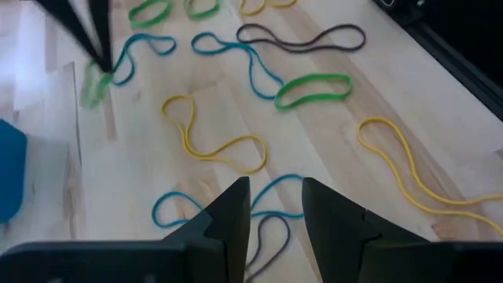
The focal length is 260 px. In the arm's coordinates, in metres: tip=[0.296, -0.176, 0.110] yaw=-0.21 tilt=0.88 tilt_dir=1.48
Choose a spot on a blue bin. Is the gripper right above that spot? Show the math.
Blue bin: pixel (12, 137)
Spot straight below the gripper: (287, 234)
Gap right in the picture ≈ -0.293 m
Gap up in the picture ≈ 0.107 m
Picture right, in the arm's axes = (cos(yaw), sin(yaw)) = (cos(-0.21), sin(-0.21)) = (0.978, -0.208)
Picture up, in the arm's axes = (-sin(yaw), cos(yaw)) = (0.208, 0.978)
Move = gap right × picture right + gap up × picture up = -0.293 × (0.978, -0.208) + 0.107 × (0.208, 0.978) = (-0.264, 0.166) m
Goal = tip + move = (0.296, -0.176) + (-0.264, 0.166) = (0.032, -0.010) m
Distance to move = √((-0.264)² + 0.166²) = 0.312 m
Lined up (within 0.02 m)? 0.312 ≥ 0.02, so no
